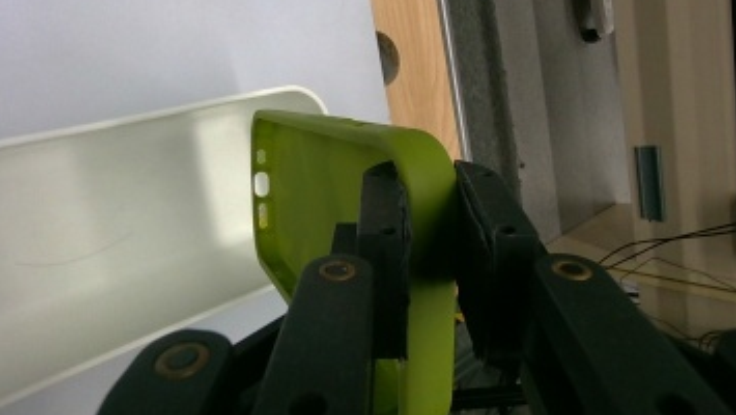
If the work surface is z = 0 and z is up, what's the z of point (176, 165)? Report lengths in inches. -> approx. 0.0 inches
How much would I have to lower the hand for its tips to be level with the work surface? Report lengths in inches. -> approx. 8.6 inches
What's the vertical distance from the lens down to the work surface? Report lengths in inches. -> approx. 12.0 inches
